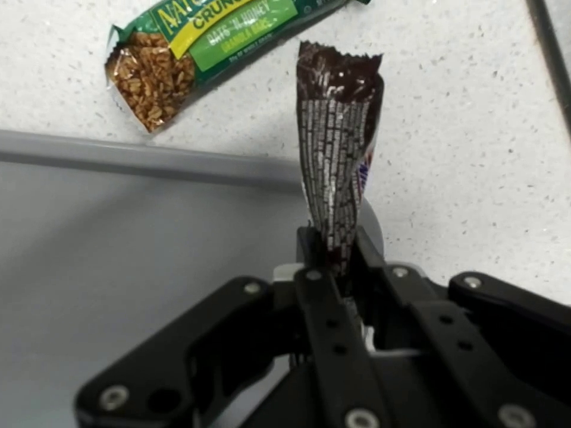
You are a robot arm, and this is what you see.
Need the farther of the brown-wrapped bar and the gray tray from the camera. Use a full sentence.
Between the brown-wrapped bar and the gray tray, the one lying at greater depth is the gray tray.
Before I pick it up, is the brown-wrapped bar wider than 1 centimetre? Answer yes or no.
Yes.
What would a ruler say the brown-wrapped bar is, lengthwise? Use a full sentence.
The span of the brown-wrapped bar along its longest direction is 7.3 centimetres.
